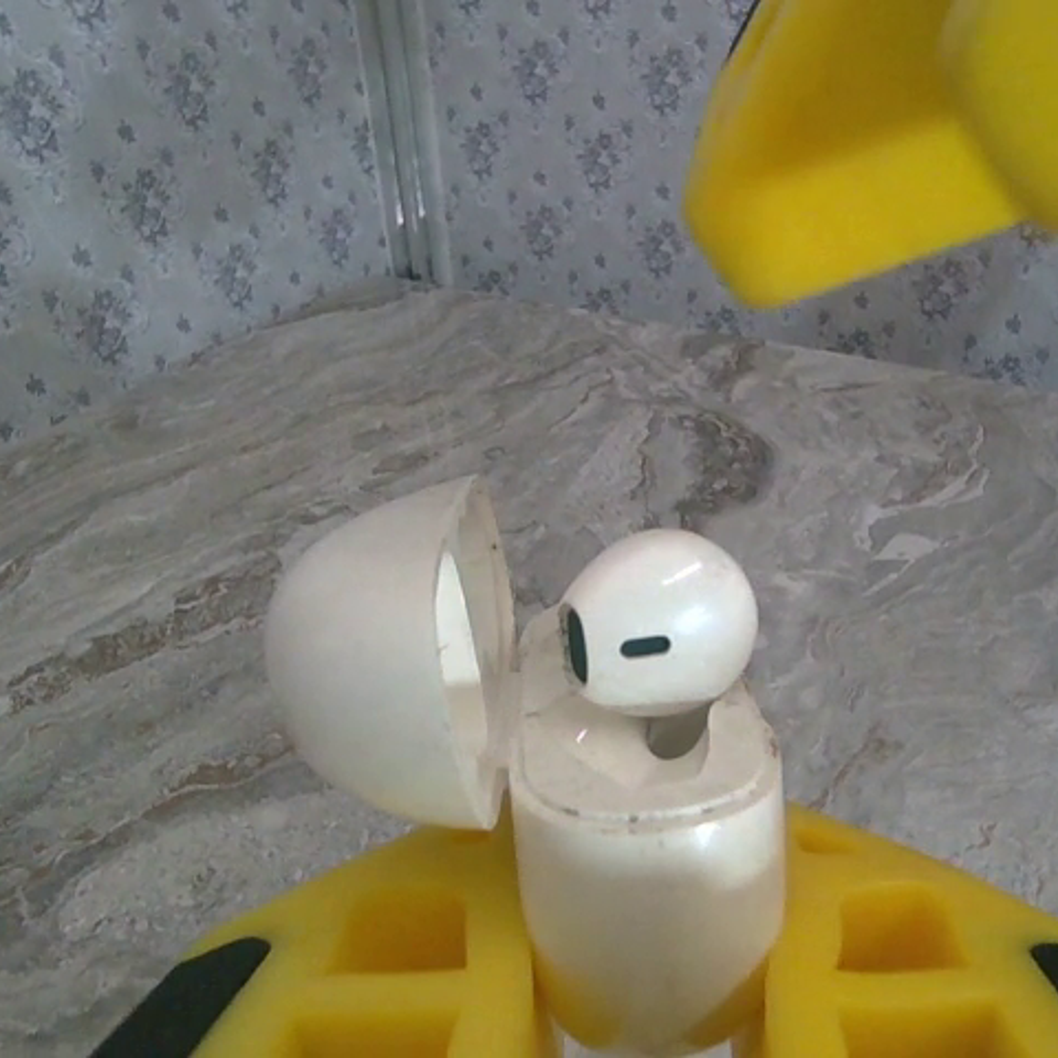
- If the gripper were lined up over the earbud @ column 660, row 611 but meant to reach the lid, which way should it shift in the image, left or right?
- Left.
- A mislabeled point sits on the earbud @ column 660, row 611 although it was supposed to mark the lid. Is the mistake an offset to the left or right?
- Right.
